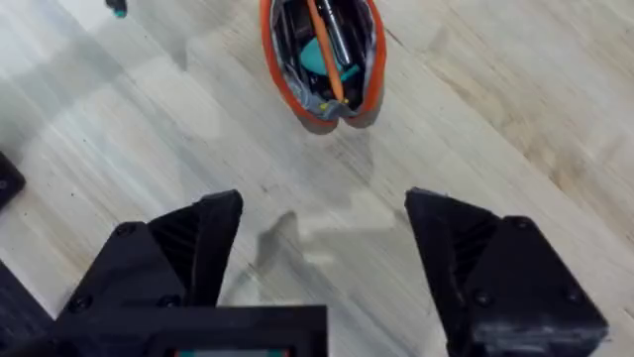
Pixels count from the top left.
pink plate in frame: NO
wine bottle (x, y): not in view
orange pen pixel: column 325, row 50
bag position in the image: column 369, row 59
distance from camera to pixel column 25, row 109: 38 cm
